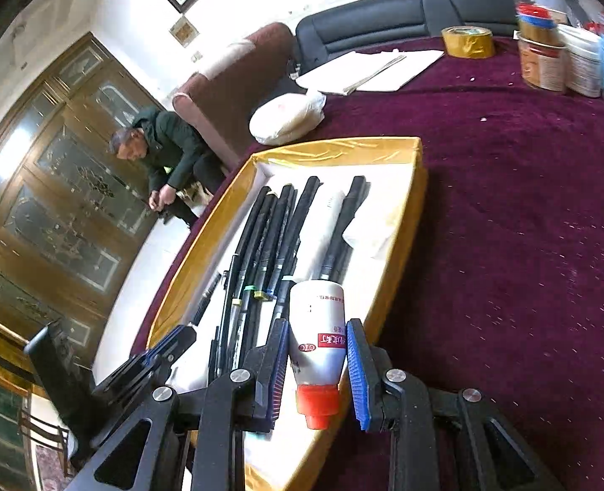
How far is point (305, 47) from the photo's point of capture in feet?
4.068

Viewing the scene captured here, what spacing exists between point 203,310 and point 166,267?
6.599ft

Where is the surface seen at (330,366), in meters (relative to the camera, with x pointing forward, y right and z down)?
(0.102, 0.012, 0.052)

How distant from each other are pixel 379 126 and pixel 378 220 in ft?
0.603

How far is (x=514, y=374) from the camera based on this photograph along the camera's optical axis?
0.106 meters

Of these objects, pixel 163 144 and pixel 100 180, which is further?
pixel 100 180

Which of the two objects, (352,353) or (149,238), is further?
(149,238)

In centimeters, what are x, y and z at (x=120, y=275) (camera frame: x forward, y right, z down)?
(246.3, -211.9, 30.6)

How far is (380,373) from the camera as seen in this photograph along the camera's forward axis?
0.255 feet

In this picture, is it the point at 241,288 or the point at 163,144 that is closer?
the point at 241,288

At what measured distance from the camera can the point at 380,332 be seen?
164 mm

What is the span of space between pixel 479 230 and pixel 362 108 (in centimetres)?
26.8

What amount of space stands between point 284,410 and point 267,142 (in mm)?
358

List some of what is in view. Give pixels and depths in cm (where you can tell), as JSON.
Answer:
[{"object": "white bottle", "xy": [317, 334], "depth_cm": 10.6}, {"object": "yellow tape roll", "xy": [469, 41]}]

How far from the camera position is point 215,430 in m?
0.052

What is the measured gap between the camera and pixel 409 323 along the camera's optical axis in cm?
16.6

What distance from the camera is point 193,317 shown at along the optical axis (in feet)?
0.923

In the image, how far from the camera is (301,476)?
111mm
